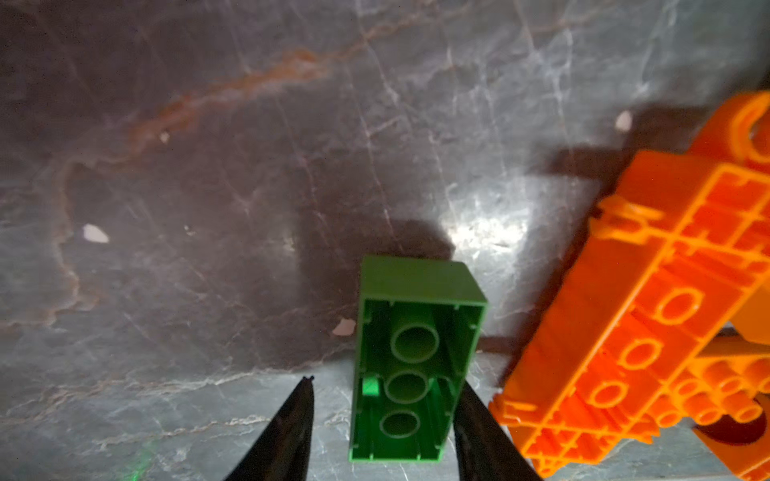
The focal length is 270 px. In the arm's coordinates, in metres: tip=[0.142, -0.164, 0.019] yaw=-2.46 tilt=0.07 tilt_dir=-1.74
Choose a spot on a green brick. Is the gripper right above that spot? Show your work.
Green brick: at (410, 358)
Going straight down, the gripper lands at: (382, 390)
Error right in the image ≈ 0.008 m
Error up in the image ≈ 0.026 m
Image right, in the arm's axes = (cos(yaw), sin(yaw)) = (cos(-2.46), sin(-2.46)) = (-0.777, -0.630)
Image up, in the arm's axes = (-sin(yaw), cos(yaw)) = (0.630, -0.777)
Move = error right · image right + error up · image up = 0.008 · (-0.777, -0.630) + 0.026 · (0.630, -0.777) = (0.010, -0.025) m
Goal = tip + move = (0.142, -0.164) + (0.010, -0.025) = (0.152, -0.189) m
Distance to move = √(0.010² + (-0.025)²) = 0.027 m
Lined up (within 0.02 m)? 0.027 ≥ 0.02, so no
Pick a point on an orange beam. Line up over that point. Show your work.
Orange beam: at (649, 316)
Going straight down, the gripper lands at: (382, 390)
Error right in the image ≈ 0.072 m
Error up in the image ≈ 0.037 m
Image right, in the arm's axes = (cos(yaw), sin(yaw)) = (cos(-2.46), sin(-2.46)) = (-0.777, -0.630)
Image up, in the arm's axes = (-sin(yaw), cos(yaw)) = (0.630, -0.777)
Move = error right · image right + error up · image up = 0.072 · (-0.777, -0.630) + 0.037 · (0.630, -0.777) = (-0.033, -0.074) m
Goal = tip + move = (0.142, -0.164) + (-0.033, -0.074) = (0.109, -0.238) m
Distance to move = √((-0.033)² + (-0.074)²) = 0.081 m
Lined up before moving (within 0.02 m)? 0.081 ≥ 0.02, so no
